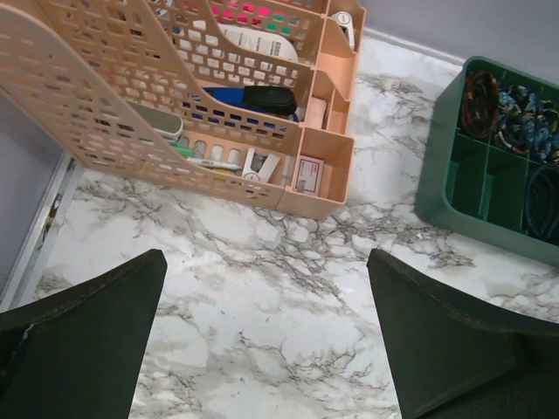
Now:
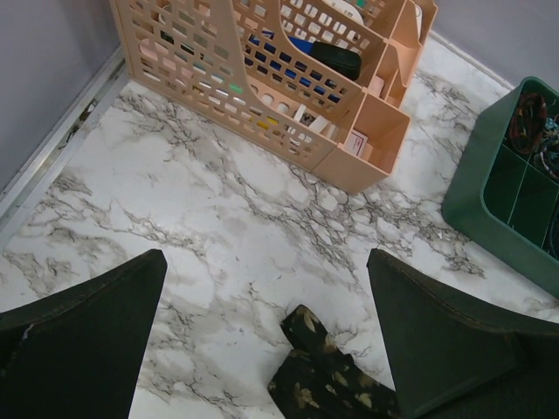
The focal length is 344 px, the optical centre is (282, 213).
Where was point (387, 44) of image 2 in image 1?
[315, 71]
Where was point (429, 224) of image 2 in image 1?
[406, 228]
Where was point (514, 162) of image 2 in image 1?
[472, 149]
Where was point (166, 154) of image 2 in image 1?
[133, 230]
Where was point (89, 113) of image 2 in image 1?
[56, 208]
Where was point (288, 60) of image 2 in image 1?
[222, 115]
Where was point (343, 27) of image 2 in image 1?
[269, 65]
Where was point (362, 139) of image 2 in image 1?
[317, 164]
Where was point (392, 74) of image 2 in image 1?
[331, 94]
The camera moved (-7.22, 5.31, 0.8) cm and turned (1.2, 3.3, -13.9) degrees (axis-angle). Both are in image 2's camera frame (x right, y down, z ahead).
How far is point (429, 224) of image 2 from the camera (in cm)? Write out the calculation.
Match in image 1: (406, 228)
Lens distortion: small
With the camera's turn undone = (406, 228) rotated by (-1.2, -3.3, 13.9) degrees = (377, 261)
Disparity in x = 377 - 429 = -52 px
Pixels from centre = 377 - 282 = 95 px
Depth = (focal length × move right - pixels from centre × move ahead) / disparity = (344 × (-7.22) - 95 × 0.8) / (-52) = (-2483.68 - 76) / (-52) = -2559.68 / (-52) = 49.2 cm
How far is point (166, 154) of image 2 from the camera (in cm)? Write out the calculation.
Match in image 1: (133, 230)
Lens distortion: small
With the camera's turn undone = (133, 230) rotated by (-1.2, -3.3, 13.9) degrees = (108, 198)
Disparity in x = 108 - 166 = -58 px
Pixels from centre = 108 - 282 = -174 px
Depth = (focal length × move right - pixels from centre × move ahead) / disparity = (344 × (-7.22) - (-174) × 0.8) / (-58) = (-2483.68 - (-139.2)) / (-58) = -2344.48 / (-58) = 40.4 cm
